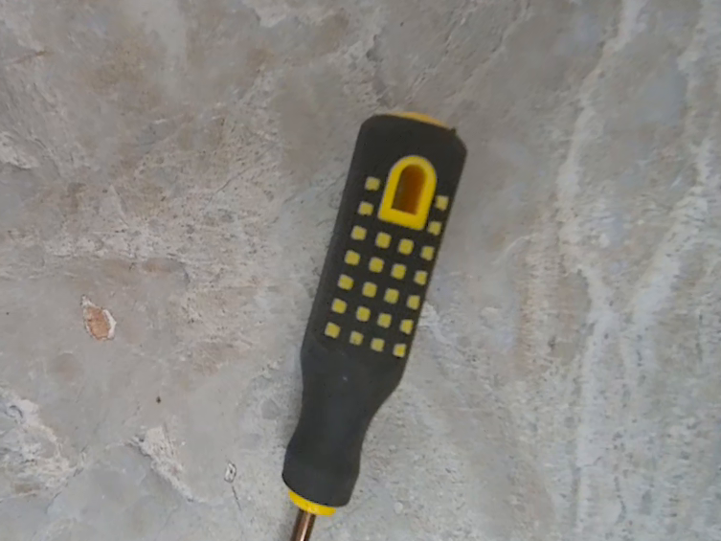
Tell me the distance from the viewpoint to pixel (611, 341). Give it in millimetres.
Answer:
194
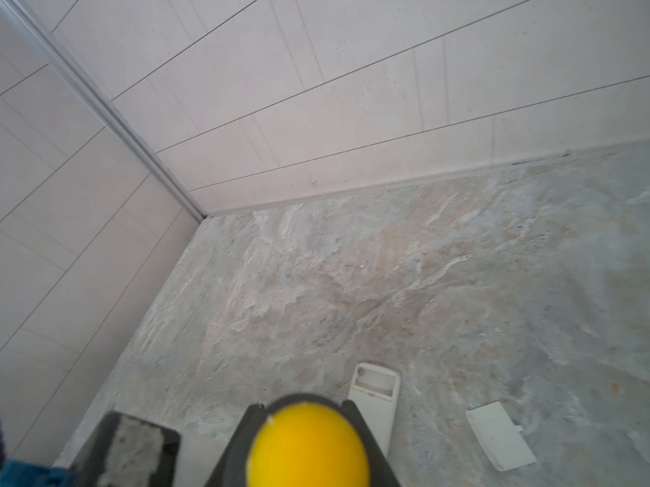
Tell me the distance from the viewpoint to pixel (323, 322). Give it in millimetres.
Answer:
418
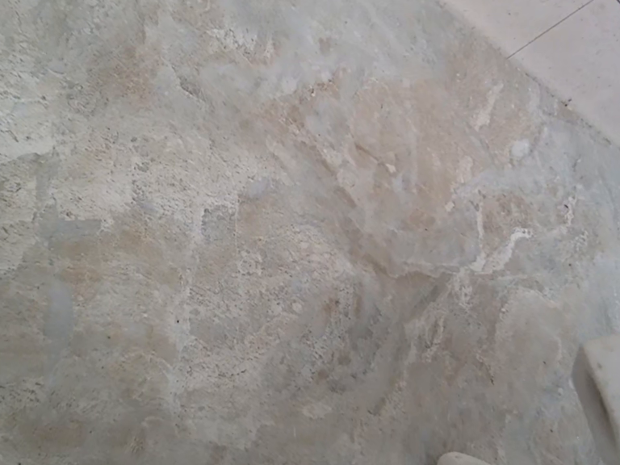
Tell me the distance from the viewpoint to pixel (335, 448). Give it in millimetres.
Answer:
249
